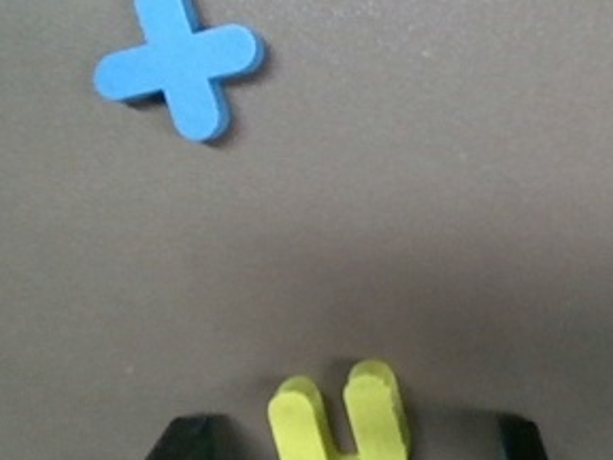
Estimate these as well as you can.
Question: The spot at (x=239, y=84) is how far from the camera? Measure in inches. Reply in plain English.
Answer: Estimated at 6.1in.

Question: Straight-line distance, the spot at (x=164, y=88) to the spot at (x=239, y=84)? Measure in inches. Reply in plain English.
Answer: I'd say 0.6in.

Question: Distance of the spot at (x=67, y=141) from the lens? Measure in inches. Reply in plain English.
Answer: Roughly 6.4in from the viewpoint.

Question: Judging from the image, how far is the spot at (x=126, y=284) from the spot at (x=375, y=280)? Measure in inches. Reply in plain English.
Answer: The distance is about 1.9in.

Question: Is distance camera to the spot at (x=277, y=267) smaller than 3in? Answer yes or no.
Answer: no

Question: What's the distance from my viewpoint to the spot at (x=375, y=280)? Measure in inches. Reply in plain English.
Answer: I'd say 6.1in.

